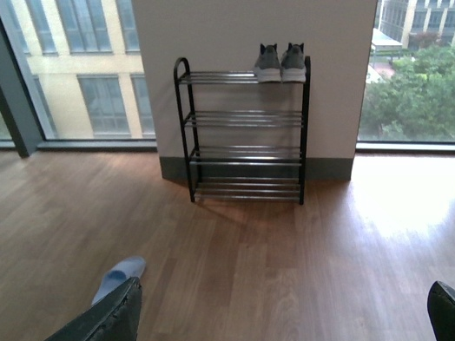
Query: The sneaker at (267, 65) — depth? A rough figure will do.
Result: 1.2 meters
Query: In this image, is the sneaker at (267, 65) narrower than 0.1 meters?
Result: yes
